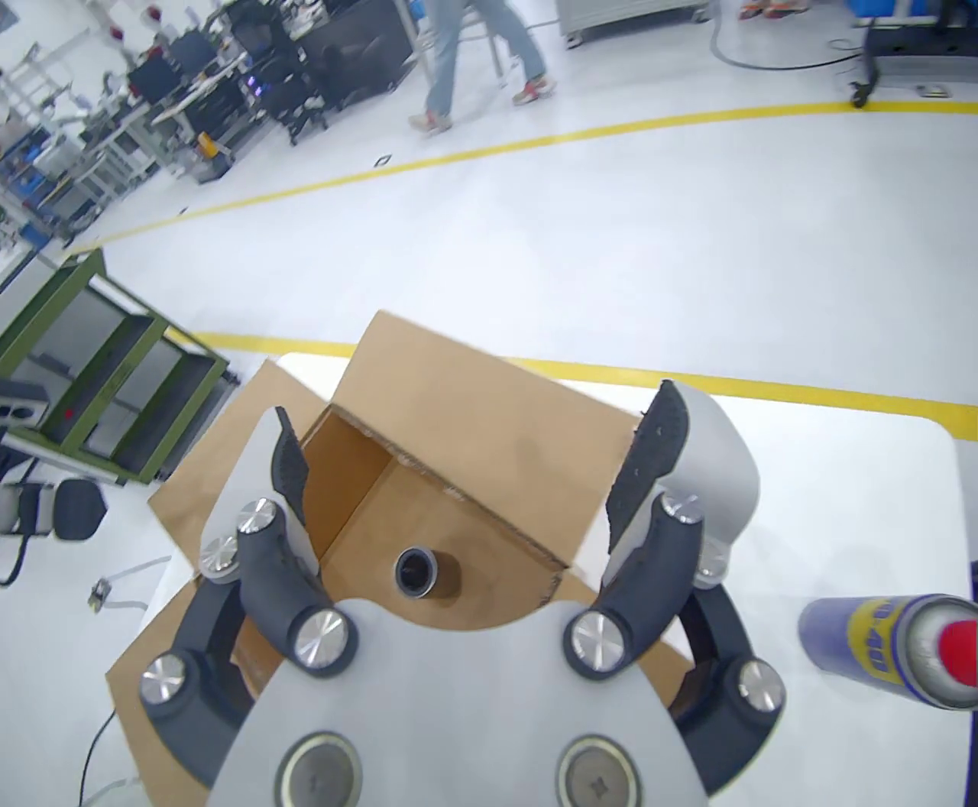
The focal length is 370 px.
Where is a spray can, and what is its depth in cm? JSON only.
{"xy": [853, 631], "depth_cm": 23.2}
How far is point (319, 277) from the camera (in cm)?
202.9
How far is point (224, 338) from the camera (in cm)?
202.3
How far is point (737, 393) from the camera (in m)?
1.02
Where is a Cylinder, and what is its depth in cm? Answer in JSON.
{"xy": [425, 572], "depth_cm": 39.7}
